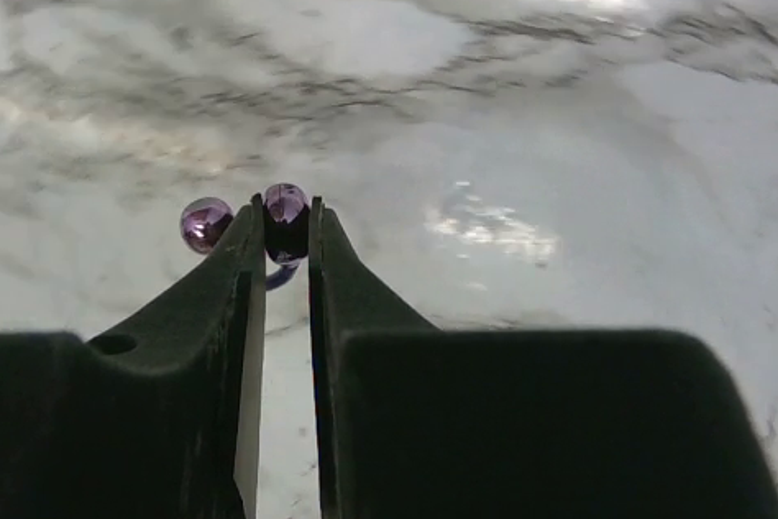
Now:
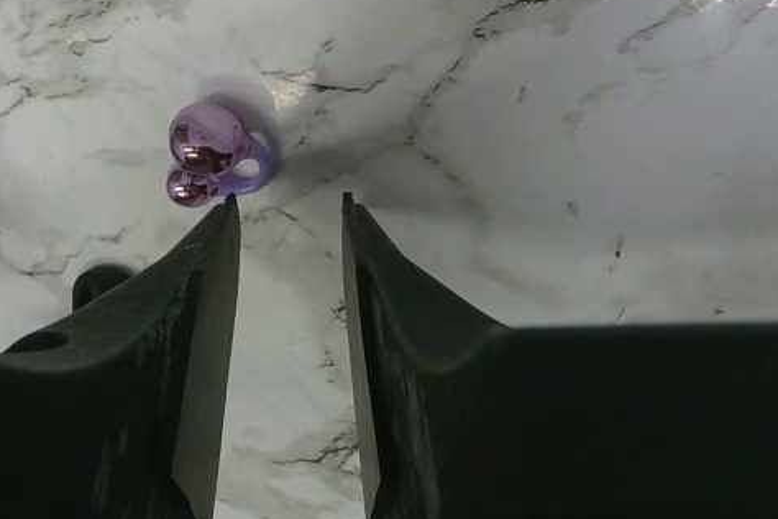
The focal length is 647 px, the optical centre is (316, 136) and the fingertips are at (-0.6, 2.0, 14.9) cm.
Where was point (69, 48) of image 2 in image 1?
[31, 182]
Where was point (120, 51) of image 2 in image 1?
[70, 209]
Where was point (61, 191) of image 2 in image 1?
out of view
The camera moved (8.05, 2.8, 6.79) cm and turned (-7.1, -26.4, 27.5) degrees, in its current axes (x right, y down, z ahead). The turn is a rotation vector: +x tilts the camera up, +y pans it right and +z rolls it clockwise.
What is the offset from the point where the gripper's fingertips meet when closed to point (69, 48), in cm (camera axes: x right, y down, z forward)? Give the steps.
In image 1: (31, 182)
Lens distortion: small
Corrected for the turn = (31, 182) rotated by (7.1, 26.4, -27.5) degrees = (366, 151)
Disparity in x = 366 - 69 = 297 px
Pixels from centre = 366 - 316 = 50 px
Depth = (focal length · move right - pixels from centre · move ahead) / disparity = (647 · 8.05 - 50 · 6.79) / 297 = (5208.35 - 339.5) / 297 = 4868.85 / 297 = 16.4 cm
Right of the camera = (x - centre x) · depth / focal length = (69 - 316) · 16.4 / 647 = -6.3 cm
Down from the camera = (y - centre y) · depth / focal length = (48 - 136) · 16.4 / 647 = -2.2 cm
From the fingertips = (right, down, depth) - fingertips = (-6.3, -2.2, 16.4) - (-0.6, 2.0, 14.9) = (-5.7, -4.2, 1.5) cm
Between the fingers? no
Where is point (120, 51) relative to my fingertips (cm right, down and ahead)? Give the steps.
In image 1: (70, 209)
Lens distortion: small
Corrected for the turn = (70, 209) rotated by (7.1, 26.4, -27.5) degrees = (408, 158)
Disparity in x = 408 - 120 = 288 px
Pixels from centre = 408 - 316 = 92 px
Depth = (focal length · move right - pixels from centre · move ahead) / disparity = (647 · 8.05 - 92 · 6.79) / 288 = (5208.35 - 624.68) / 288 = 4583.67 / 288 = 15.9 cm
Right of the camera = (x - centre x) · depth / focal length = (120 - 316) · 15.9 / 647 = -4.8 cm
Down from the camera = (y - centre y) · depth / focal length = (51 - 136) · 15.9 / 647 = -2.1 cm
From the fingertips = (right, down, depth) - fingertips = (-4.8, -2.1, 15.9) - (-0.6, 2.0, 14.9) = (-4.2, -4.1, 1.0) cm
Between the fingers? no
